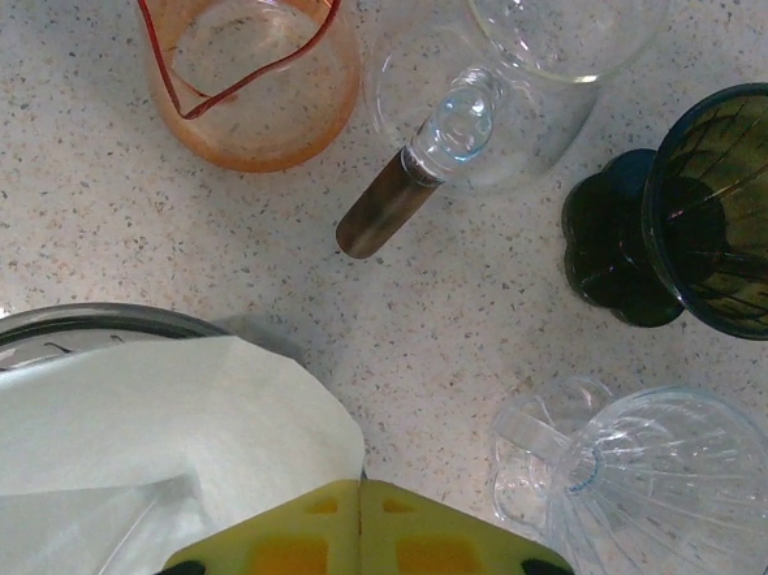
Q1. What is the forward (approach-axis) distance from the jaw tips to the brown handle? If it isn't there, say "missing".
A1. About 13.6 centimetres, forward only.

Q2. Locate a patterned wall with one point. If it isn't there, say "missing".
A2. missing

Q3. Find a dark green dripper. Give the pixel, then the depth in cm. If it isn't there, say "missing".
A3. 697,215, 26.2 centimetres

